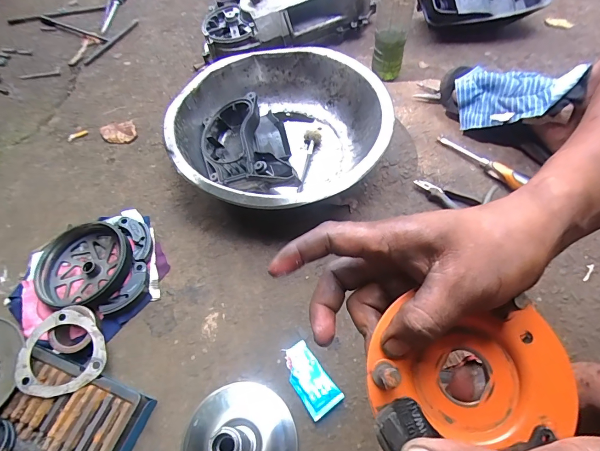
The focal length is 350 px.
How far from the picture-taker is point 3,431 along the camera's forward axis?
41.3 cm

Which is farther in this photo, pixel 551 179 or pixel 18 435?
pixel 18 435

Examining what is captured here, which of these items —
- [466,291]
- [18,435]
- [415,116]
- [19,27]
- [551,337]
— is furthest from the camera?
[19,27]

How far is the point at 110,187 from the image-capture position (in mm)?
645

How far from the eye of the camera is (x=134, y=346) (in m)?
0.485

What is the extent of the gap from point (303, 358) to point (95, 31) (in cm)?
105.8

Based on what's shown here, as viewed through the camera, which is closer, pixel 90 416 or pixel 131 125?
pixel 90 416

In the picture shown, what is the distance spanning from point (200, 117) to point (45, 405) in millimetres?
490

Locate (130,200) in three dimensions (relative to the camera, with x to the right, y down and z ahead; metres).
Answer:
(-0.299, -0.043, 0.621)

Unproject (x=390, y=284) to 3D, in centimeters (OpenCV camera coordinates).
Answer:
(5.8, 3.8, 22.7)

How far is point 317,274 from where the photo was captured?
52.5 cm

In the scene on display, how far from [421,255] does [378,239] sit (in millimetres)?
26

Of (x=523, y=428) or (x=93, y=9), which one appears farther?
(x=93, y=9)

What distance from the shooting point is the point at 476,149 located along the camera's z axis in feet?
2.092

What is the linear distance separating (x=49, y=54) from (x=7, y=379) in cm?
88.7

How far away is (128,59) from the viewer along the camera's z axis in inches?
34.47

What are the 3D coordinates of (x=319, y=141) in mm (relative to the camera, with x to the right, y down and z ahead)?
(36, -155, 657)

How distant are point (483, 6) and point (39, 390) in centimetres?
102.6

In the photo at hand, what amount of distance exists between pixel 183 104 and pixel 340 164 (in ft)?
0.956

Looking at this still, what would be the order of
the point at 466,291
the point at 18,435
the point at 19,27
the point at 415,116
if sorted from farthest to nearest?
the point at 19,27
the point at 415,116
the point at 18,435
the point at 466,291

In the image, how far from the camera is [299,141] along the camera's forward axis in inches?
26.80

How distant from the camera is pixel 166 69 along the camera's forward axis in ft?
2.814

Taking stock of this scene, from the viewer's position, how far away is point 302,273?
0.528 meters
